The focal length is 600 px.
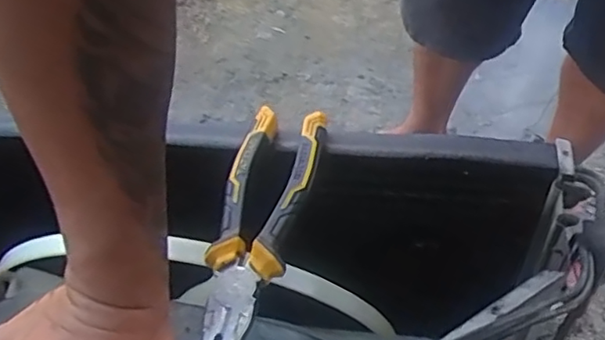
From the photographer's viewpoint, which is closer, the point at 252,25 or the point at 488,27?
the point at 488,27

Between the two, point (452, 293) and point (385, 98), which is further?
point (385, 98)

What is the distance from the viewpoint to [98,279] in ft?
1.068

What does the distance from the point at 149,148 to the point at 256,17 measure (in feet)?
3.396

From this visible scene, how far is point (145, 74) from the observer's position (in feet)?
0.914

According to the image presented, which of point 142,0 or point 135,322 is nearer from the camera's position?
point 142,0

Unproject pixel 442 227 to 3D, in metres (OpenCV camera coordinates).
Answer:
(0.126, 0.051, 0.527)

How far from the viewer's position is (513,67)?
1102 mm

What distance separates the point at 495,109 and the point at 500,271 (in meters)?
0.651

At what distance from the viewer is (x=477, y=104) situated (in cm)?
110.5

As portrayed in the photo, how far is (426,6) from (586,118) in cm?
32.4

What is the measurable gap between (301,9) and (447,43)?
668 millimetres

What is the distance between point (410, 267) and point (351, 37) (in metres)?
0.827

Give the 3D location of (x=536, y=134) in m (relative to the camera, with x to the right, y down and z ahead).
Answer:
(0.451, -0.068, 1.111)

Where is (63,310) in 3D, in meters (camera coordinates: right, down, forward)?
(-0.130, 0.077, 0.348)

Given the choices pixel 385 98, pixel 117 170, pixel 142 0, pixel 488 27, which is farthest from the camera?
pixel 385 98

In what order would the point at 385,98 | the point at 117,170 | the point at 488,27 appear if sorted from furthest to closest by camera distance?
the point at 385,98 → the point at 488,27 → the point at 117,170

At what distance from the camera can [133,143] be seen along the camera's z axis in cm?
28.8

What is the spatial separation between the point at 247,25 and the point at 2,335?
99.7 centimetres

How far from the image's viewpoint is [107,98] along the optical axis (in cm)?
26.9

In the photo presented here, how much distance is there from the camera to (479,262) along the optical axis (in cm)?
52.5

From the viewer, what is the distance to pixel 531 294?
35.1cm

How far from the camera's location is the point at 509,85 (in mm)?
1106
